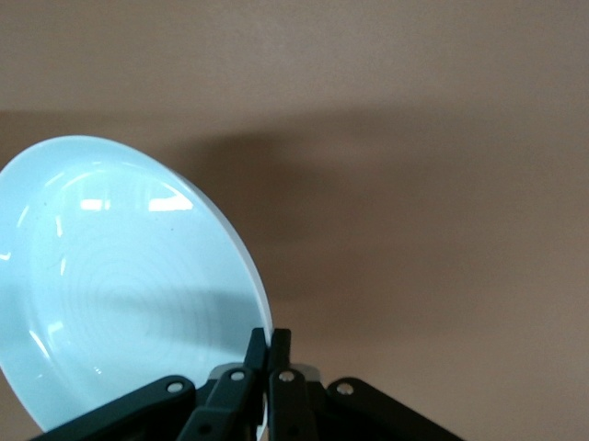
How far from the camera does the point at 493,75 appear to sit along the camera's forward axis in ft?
1.102

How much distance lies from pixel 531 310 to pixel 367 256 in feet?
0.711

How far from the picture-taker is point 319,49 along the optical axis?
0.332 metres

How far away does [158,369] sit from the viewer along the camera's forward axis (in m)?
0.196

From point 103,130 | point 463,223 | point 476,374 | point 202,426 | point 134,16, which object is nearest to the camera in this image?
point 202,426

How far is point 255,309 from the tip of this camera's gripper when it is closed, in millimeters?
21

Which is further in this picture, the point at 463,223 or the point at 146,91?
the point at 463,223

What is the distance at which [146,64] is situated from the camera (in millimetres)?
342

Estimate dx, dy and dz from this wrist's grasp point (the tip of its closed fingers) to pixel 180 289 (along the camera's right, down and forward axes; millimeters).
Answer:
(-49, -25, 19)

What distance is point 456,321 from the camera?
0.439 m

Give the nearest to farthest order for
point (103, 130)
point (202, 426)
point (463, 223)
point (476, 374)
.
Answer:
1. point (202, 426)
2. point (103, 130)
3. point (463, 223)
4. point (476, 374)

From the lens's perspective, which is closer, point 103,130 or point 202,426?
point 202,426

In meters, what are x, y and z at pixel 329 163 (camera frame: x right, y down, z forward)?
(0.034, -0.061, 0.372)

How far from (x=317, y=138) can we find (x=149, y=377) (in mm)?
260

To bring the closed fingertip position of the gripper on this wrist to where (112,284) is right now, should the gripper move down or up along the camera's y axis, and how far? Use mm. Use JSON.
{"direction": "up", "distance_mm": 26}

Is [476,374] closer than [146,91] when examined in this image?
No

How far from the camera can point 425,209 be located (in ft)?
1.271

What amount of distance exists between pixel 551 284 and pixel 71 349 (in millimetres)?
482

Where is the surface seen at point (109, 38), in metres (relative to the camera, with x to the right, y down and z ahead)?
(-0.178, -0.174, 0.334)

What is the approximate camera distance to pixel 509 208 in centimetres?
38.4

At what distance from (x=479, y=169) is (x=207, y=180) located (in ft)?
0.943

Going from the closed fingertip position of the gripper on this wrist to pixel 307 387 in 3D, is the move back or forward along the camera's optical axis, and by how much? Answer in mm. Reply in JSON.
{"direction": "back", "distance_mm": 45}

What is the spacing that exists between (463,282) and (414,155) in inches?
6.61

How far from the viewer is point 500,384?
18.68 inches

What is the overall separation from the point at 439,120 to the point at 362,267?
0.179m

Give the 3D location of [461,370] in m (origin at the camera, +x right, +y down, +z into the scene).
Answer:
(0.218, 0.197, 0.468)

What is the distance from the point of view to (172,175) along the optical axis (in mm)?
149
